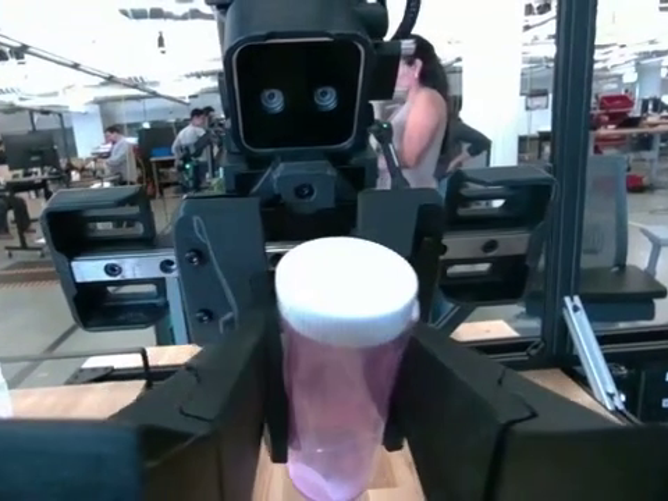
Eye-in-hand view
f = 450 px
1. When you look at this photo, can you tell me which of the two, the spot at [22, 135] or the spot at [483, 223], is positioned farther away from the camera that took it?
(a) the spot at [22, 135]
(b) the spot at [483, 223]
a
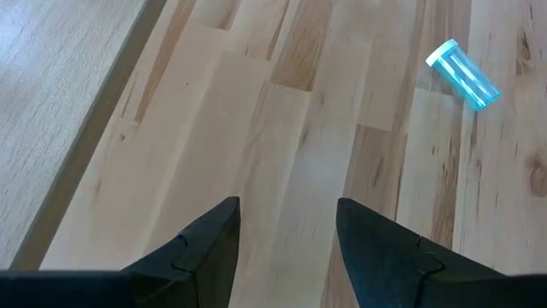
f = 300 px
2. When you look at this photo, can you tell me which of the two, the spot at [324, 15] or the spot at [224, 205], is positioned farther away from the camera that took it?
(a) the spot at [324, 15]
(b) the spot at [224, 205]
a
